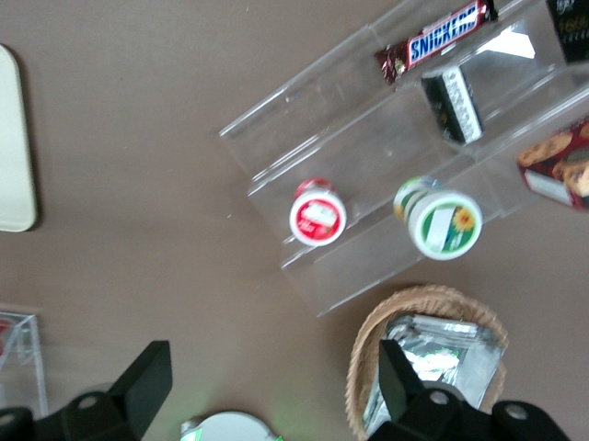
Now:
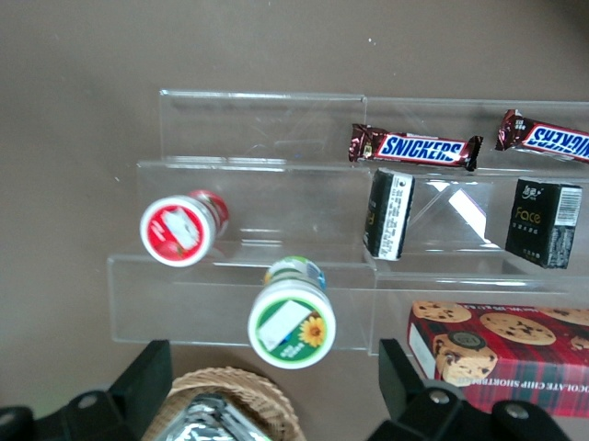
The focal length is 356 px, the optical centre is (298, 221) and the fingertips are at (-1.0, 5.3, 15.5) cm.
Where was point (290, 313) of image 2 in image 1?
[440, 218]
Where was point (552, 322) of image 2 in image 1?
out of view
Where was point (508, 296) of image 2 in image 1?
out of view
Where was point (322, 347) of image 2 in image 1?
[476, 226]
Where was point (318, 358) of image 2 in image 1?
[477, 235]
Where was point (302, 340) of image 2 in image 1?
[458, 231]
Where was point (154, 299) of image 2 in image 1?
[327, 273]
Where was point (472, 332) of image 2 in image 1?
[580, 148]
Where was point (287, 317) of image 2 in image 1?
[440, 222]
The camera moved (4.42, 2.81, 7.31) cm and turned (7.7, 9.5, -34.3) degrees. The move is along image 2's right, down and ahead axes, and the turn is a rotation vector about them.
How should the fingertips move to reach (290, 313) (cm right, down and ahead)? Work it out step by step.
Same point in image 1: (440, 218)
Lens distortion: small
With the camera's turn undone = (440, 218) rotated by (-7.7, -9.5, 34.3) degrees = (345, 324)
Disparity in x = 345 − 290 = 55 px
Pixels from centre = 345 − 298 = 47 px
Depth = (focal length × move right − pixels from centre × move ahead) ÷ disparity = (356 × 4.42 − 47 × 7.31) ÷ 55 = (1573.52 − 343.57) ÷ 55 = 1229.95 ÷ 55 = 22.4 cm
Right of the camera = (x − centre x) × depth ÷ focal length = (290 − 298) × 22.4 ÷ 356 = -0.5 cm
Down from the camera = (y − centre y) × depth ÷ focal length = (313 − 221) × 22.4 ÷ 356 = 5.8 cm
Offset = (right, down, depth) − fingertips = (-0.5, 5.8, 22.4) − (-1.0, 5.3, 15.5) = (0.5, 0.5, 6.9) cm
If I closed now, would that point be between the fingertips? no
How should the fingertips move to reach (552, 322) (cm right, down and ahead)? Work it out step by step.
Same point in image 1: out of view, so can't triangulate
Depth by eye ≈ 27.6 cm
Right of the camera ≈ 20.0 cm
Down from the camera ≈ 8.0 cm
Offset = (right, down, depth) − fingertips = (20.0, 8.0, 27.6) − (-1.0, 5.3, 15.5) = (21.0, 2.7, 12.1) cm
If I closed now, would that point be between the fingertips? no
